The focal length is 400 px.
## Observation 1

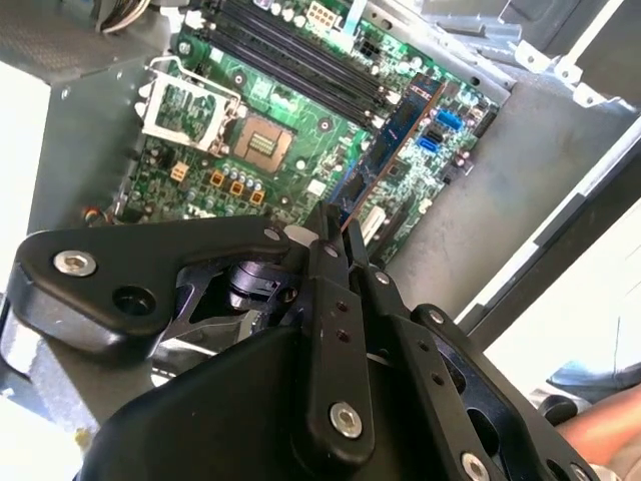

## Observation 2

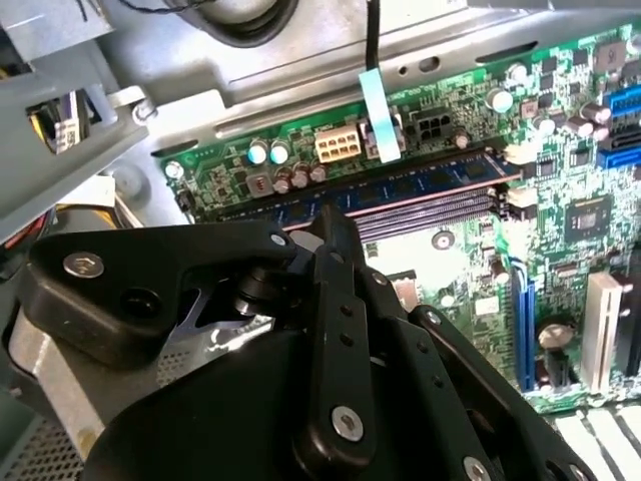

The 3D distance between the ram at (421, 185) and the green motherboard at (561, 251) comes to 102 mm.
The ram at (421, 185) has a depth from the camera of 164 mm.
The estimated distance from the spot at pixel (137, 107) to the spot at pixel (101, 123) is 47 mm.
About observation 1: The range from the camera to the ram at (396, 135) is 141 mm.
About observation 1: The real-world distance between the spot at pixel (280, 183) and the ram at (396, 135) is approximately 216 mm.
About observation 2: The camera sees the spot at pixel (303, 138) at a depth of 179 mm.
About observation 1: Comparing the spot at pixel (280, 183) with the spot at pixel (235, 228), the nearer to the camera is the spot at pixel (235, 228).
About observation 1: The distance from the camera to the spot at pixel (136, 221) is 347 mm.
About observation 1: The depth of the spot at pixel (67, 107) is 192 mm.
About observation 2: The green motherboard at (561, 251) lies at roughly 209 mm from the camera.
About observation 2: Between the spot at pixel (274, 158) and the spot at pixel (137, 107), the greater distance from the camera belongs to the spot at pixel (274, 158).
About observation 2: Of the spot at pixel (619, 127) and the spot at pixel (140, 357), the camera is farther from the spot at pixel (619, 127).
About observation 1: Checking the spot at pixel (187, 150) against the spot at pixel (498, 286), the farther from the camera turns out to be the spot at pixel (187, 150).
